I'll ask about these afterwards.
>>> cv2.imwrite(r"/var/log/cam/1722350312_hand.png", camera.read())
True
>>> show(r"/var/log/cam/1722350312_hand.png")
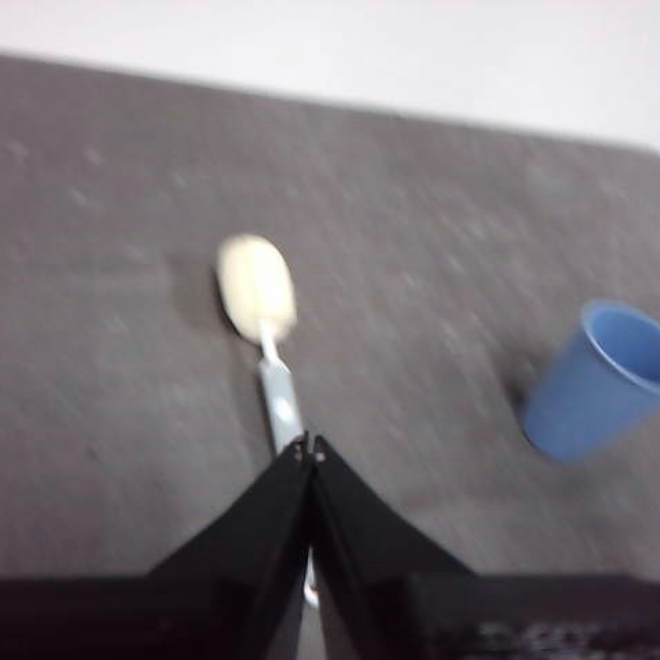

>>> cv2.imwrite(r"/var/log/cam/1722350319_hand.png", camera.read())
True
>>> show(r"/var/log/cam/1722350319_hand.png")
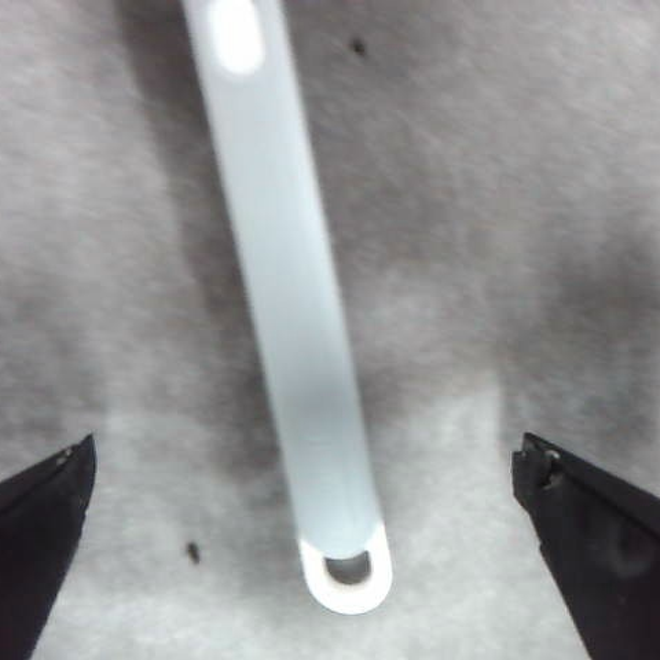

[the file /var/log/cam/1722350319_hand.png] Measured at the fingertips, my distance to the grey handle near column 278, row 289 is 0.036 meters.
